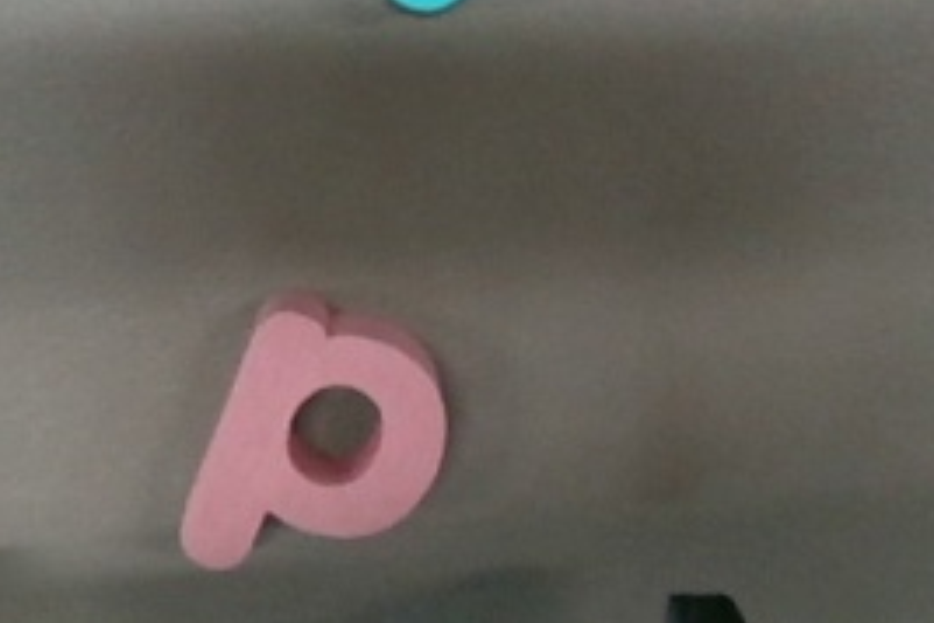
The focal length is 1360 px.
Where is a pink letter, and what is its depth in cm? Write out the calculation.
Location: (260, 474)
Endpoints: (220, 415), (423, 492)
Size in the image = sqrt((423 - 220)^2 + (492 - 415)^2) = 217 px
Actual size: about 2.5 cm
Distance from the camera = focal length * actual size / size in the image = 1360 * 2.5 / 217 = 15.7 cm
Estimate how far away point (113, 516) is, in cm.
16.3
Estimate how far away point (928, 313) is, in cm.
16.0
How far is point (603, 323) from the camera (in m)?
0.16
